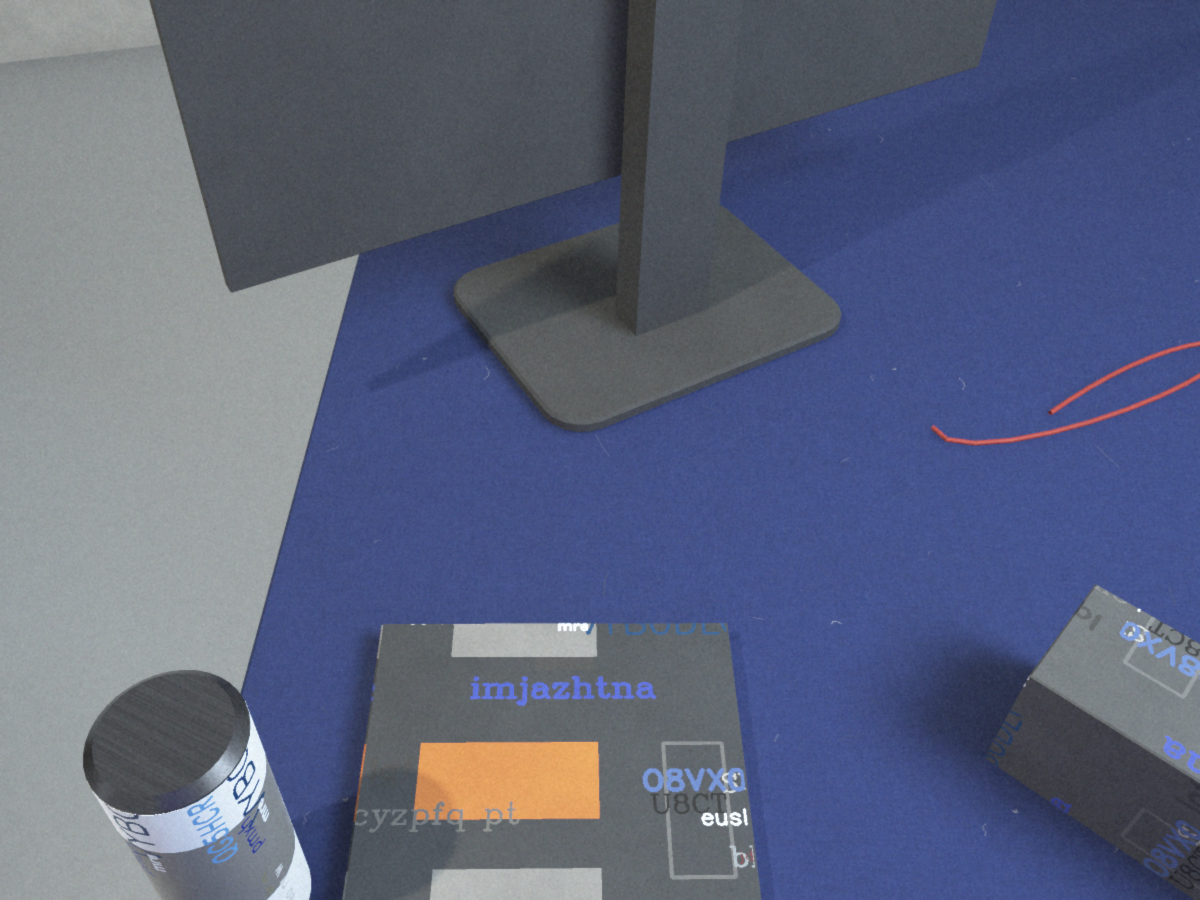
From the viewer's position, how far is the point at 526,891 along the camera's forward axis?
0.450 metres

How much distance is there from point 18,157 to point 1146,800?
2.720 meters

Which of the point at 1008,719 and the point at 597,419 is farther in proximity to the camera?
the point at 597,419

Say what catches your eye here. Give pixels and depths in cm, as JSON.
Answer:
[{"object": "monitor", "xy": [534, 120], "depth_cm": 59.0}]

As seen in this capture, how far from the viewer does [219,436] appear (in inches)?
75.51

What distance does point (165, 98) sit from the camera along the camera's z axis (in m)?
2.736

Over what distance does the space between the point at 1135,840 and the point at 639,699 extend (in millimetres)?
220

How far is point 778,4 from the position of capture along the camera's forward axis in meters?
0.627

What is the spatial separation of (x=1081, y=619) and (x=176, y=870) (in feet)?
1.235

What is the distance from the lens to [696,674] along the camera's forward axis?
0.524 m

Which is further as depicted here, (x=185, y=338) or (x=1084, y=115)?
(x=185, y=338)

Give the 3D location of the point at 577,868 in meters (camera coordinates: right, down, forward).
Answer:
(-0.009, 0.173, 0.457)

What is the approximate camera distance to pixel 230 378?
6.637 feet

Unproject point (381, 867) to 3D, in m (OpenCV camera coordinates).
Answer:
(-0.090, 0.172, 0.455)

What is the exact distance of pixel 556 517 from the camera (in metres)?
0.608

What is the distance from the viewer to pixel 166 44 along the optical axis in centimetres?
46.7

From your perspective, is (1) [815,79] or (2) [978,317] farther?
(2) [978,317]

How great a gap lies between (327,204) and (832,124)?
1.677 feet
